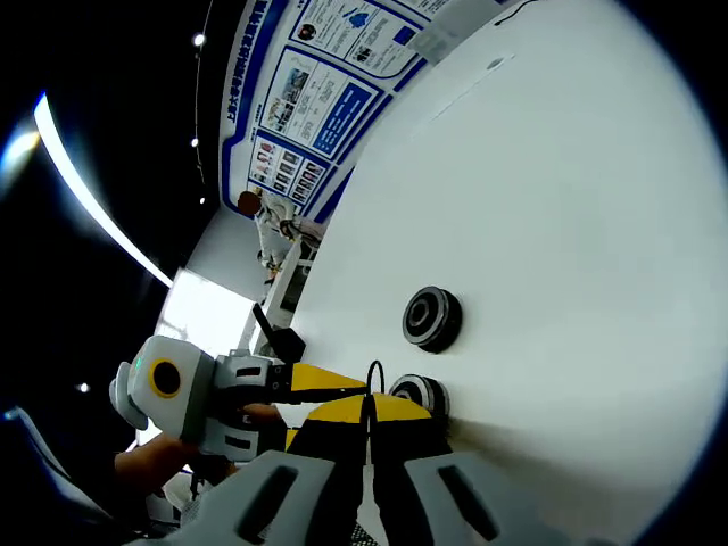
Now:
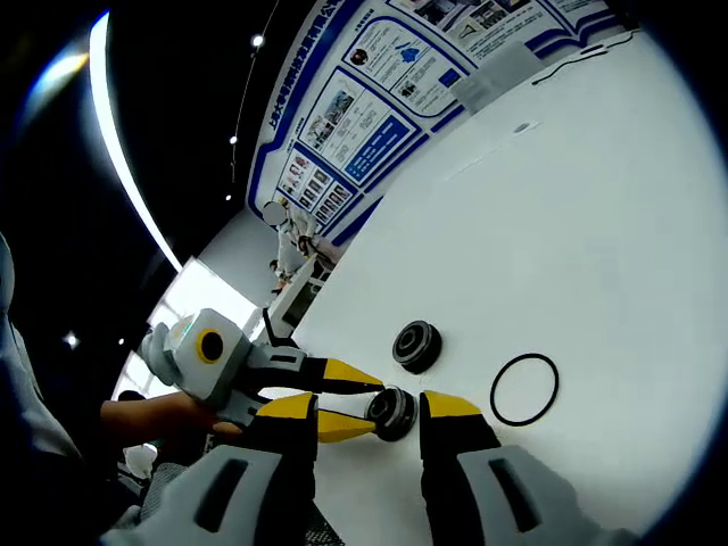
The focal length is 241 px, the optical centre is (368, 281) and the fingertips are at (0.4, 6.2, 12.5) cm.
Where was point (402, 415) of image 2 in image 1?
[433, 406]
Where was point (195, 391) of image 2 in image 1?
[168, 430]
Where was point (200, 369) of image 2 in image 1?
[163, 405]
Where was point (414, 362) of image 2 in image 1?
[434, 340]
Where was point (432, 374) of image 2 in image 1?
[456, 353]
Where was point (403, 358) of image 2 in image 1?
[419, 338]
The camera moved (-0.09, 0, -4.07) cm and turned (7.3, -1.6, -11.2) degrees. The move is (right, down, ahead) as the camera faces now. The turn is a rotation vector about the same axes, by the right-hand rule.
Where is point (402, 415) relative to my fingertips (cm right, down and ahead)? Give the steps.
In image 1: (433, 406)
Lens distortion: large, but it mostly cancels out here
Without the rotation = (433, 406) rotated by (-7.3, 1.6, 11.2) degrees = (415, 461)
Shift in y = 461 - 415 = 46 px
Pixels from centre = 461 - 281 = 180 px
Depth = (focal length · move down - pixels from centre · move ahead) / shift = (241 · 0 - 180 · (-4.07)) / 46 = (0 - (-732.6)) / 46 = 732.6 / 46 = 15.9 cm
Right of the camera ≈ 2.5 cm
Down from the camera ≈ 10.0 cm
From the fingertips = (right, down, depth) - fingertips = (2.5, 10.0, 15.9) - (0.4, 6.2, 12.5) = (2.1, 3.8, 3.4) cm
Between the fingers? no
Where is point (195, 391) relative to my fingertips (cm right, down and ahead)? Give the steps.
In image 1: (168, 430)
Lens distortion: too large to triangulate
Depth ≈ 13.2 cm
Right of the camera ≈ -13.1 cm
Down from the camera ≈ 8.3 cm
From the fingertips = (right, down, depth) - fingertips = (-13.1, 8.3, 13.2) - (0.4, 6.2, 12.5) = (-13.5, 2.1, 0.7) cm
Between the fingers? no
